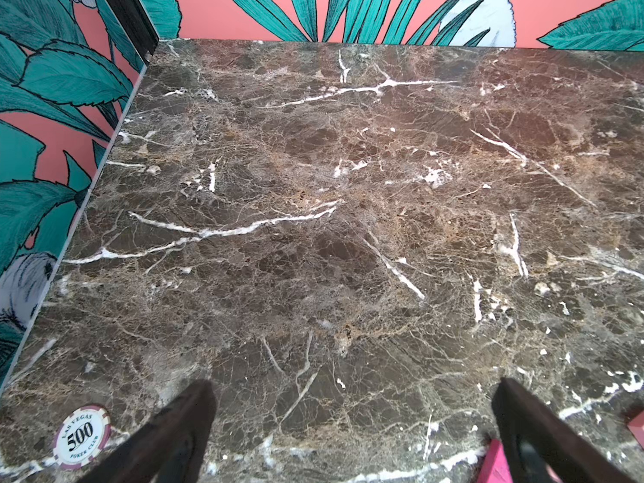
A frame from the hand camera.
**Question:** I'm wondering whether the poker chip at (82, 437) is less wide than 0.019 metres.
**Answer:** Nope

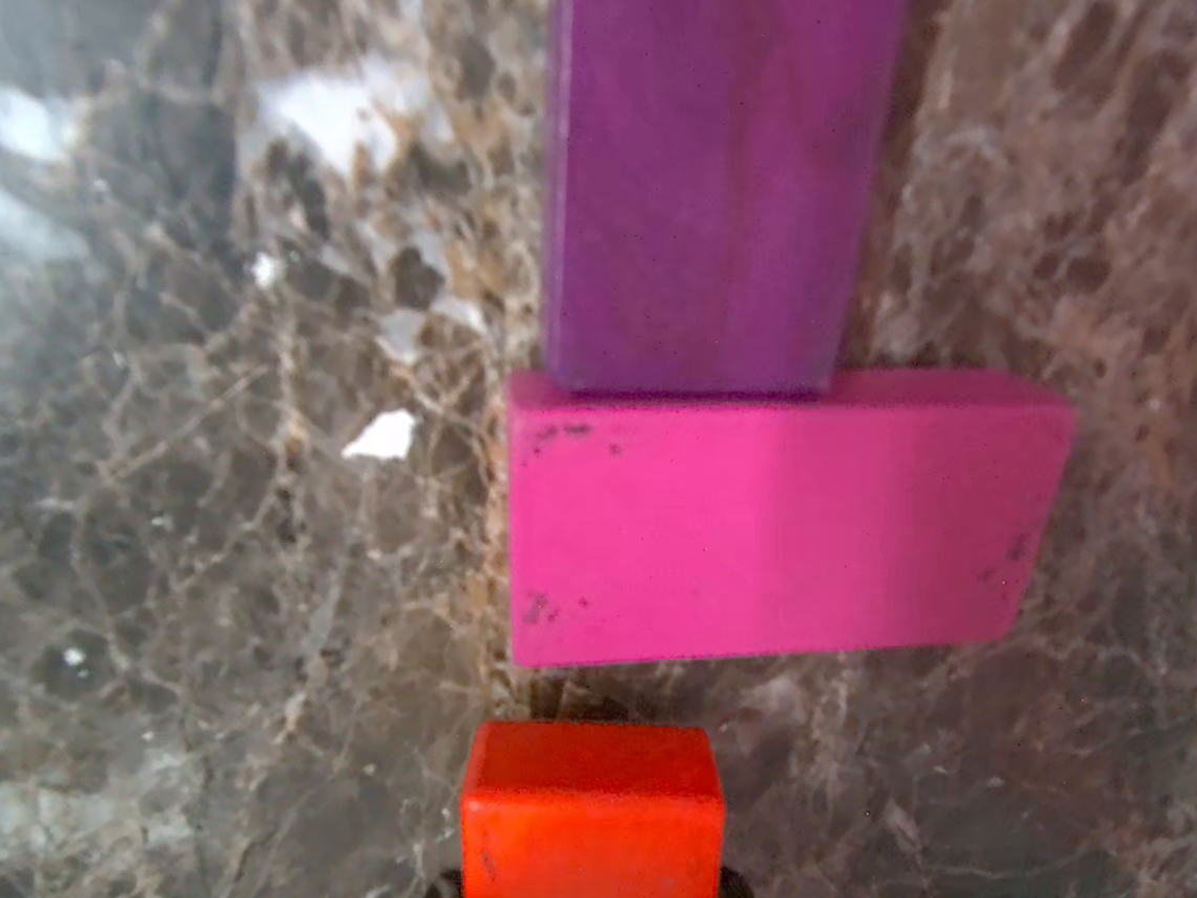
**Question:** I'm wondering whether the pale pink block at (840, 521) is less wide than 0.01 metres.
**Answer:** Nope

